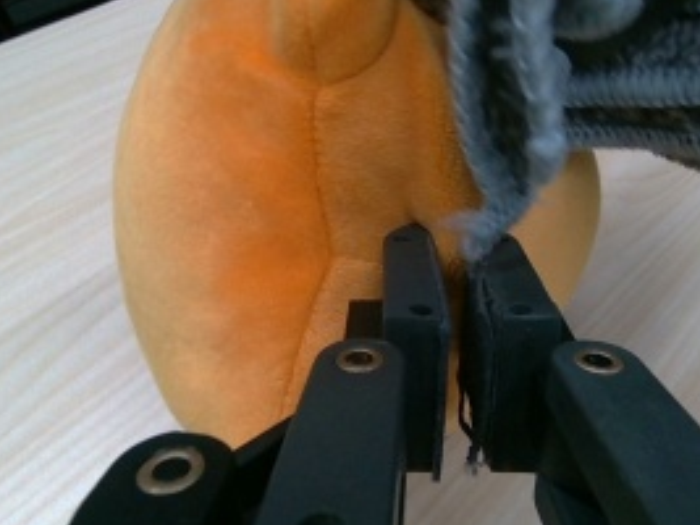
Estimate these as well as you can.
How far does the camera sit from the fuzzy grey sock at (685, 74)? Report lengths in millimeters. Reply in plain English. Its depth is about 88 mm.
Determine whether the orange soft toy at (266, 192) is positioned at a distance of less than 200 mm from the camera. yes
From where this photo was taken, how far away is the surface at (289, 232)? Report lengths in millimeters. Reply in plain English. 103 mm from the camera.
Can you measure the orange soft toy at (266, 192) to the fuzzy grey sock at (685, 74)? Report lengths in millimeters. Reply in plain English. Around 73 mm.
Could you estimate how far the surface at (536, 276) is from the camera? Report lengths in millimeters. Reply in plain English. That's 85 mm.
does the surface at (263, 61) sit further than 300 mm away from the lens no
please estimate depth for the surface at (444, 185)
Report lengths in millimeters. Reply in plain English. It's roughly 97 mm from the lens.
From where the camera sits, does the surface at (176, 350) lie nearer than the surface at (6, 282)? yes
